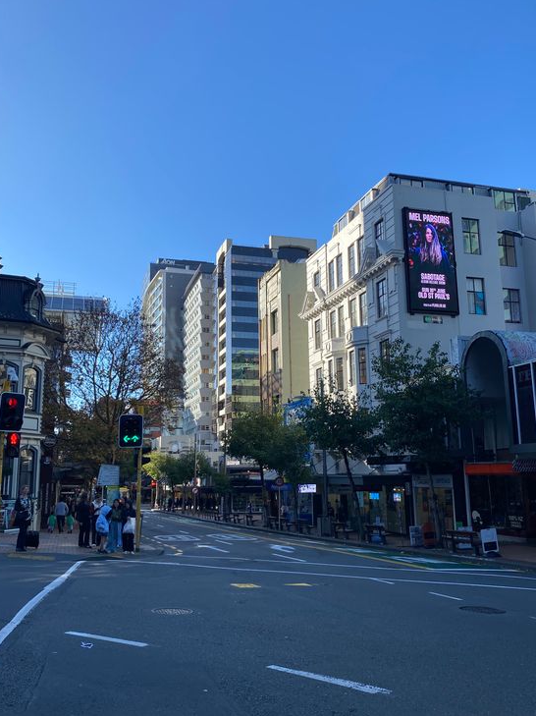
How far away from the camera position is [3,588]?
1300cm

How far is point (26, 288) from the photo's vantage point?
3502 centimetres

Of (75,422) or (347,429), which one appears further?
(75,422)

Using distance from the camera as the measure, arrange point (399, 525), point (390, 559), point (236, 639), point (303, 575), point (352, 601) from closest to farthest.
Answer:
point (236, 639), point (352, 601), point (303, 575), point (390, 559), point (399, 525)

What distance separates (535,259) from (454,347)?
34.5ft

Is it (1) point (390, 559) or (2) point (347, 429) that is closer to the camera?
(1) point (390, 559)

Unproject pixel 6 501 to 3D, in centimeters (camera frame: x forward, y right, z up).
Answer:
(3067, -1181, -647)

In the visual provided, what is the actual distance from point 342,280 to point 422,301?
9.31m

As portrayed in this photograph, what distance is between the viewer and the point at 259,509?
247 ft

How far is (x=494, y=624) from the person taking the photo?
1065cm

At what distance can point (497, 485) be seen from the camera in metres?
32.9

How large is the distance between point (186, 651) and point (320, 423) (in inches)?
984

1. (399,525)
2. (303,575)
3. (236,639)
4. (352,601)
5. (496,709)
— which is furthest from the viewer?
(399,525)

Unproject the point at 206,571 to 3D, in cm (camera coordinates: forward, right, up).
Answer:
(1738, -156, -543)

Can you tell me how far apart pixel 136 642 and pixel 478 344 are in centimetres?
2630

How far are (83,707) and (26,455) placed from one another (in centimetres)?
3016

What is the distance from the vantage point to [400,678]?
7203mm

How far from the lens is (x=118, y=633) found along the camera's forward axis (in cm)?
911

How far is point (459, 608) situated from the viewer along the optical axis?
1216 centimetres

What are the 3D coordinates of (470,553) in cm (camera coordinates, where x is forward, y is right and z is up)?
(2571, 759, -732)

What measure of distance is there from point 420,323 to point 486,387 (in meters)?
8.34

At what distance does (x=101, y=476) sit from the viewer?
87.5 ft

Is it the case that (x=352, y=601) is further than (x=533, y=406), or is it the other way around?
(x=533, y=406)
